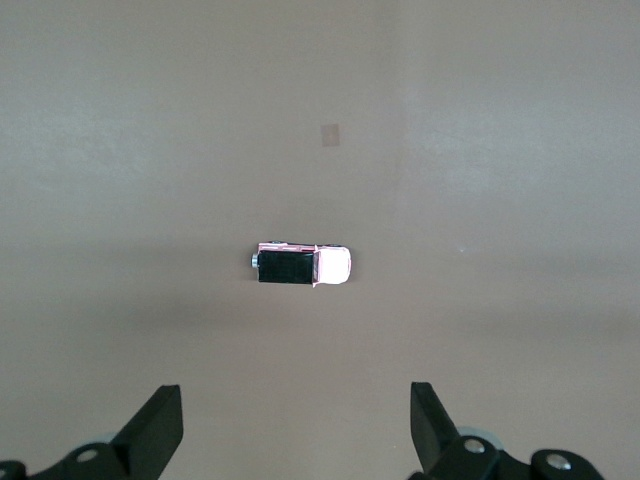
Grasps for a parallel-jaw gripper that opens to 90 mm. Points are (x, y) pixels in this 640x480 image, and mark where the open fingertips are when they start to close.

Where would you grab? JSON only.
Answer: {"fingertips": [[301, 285], [303, 238]]}

